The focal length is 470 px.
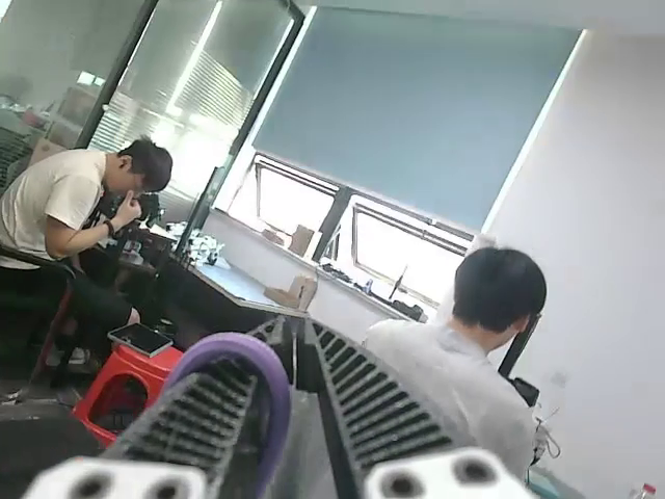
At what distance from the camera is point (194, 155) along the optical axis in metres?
2.908

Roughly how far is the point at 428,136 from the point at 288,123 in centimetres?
94.5

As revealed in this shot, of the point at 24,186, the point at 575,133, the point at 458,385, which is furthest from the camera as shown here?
the point at 575,133

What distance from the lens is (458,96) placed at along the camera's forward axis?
8.015 feet

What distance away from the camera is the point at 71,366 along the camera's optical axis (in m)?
1.847

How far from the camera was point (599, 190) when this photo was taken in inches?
77.55

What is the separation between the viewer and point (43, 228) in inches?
61.23

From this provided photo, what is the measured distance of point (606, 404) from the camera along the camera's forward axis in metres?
1.736

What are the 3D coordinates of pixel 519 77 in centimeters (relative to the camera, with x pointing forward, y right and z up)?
(232.0, 94.8, 82.4)

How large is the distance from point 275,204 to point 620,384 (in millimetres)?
1944

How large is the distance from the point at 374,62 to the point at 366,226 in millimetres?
1009

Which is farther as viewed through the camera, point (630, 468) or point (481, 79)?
point (481, 79)

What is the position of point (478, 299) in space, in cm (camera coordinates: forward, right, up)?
(96.1, 31.1, -11.2)

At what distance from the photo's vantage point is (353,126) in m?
2.704

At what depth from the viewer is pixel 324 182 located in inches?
106.72

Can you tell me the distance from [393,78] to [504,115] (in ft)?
2.276

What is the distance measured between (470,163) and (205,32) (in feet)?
5.538

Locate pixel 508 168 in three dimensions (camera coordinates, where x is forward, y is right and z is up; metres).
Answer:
(2.211, 0.856, 0.357)

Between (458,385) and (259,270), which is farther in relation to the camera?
(259,270)

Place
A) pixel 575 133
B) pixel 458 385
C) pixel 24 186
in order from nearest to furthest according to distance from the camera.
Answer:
pixel 458 385 → pixel 24 186 → pixel 575 133

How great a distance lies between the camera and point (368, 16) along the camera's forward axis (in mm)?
2895

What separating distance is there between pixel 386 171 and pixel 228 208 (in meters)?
1.086
